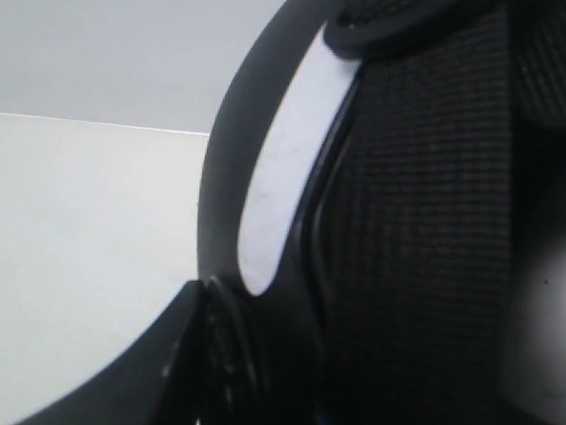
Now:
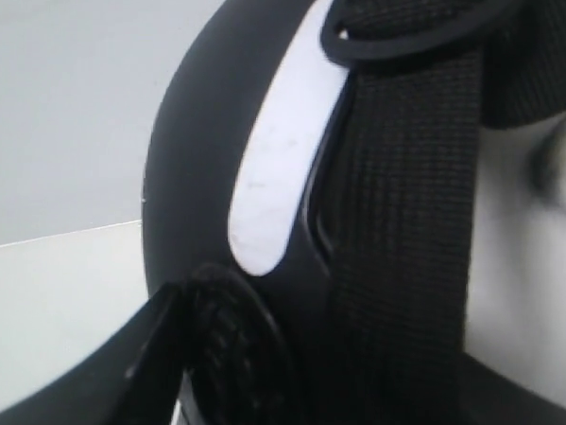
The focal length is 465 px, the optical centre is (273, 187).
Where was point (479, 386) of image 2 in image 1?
on the gripper
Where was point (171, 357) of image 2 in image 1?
on the gripper
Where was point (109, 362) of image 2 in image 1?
on the gripper
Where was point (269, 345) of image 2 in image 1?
moved
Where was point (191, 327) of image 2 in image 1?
on the gripper
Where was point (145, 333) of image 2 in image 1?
on the gripper
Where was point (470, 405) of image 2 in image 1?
on the gripper
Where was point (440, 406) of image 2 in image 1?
on the gripper
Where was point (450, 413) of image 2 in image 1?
on the gripper
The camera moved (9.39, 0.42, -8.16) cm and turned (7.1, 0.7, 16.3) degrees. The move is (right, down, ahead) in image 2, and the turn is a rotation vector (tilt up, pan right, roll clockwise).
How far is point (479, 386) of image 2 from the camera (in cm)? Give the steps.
Match in image 1: it moves with the camera, so can't triangulate
Depth ≈ 7.2 cm
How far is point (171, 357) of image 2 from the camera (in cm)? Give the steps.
Match in image 1: it moves with the camera, so can't triangulate
Depth ≈ 9.9 cm
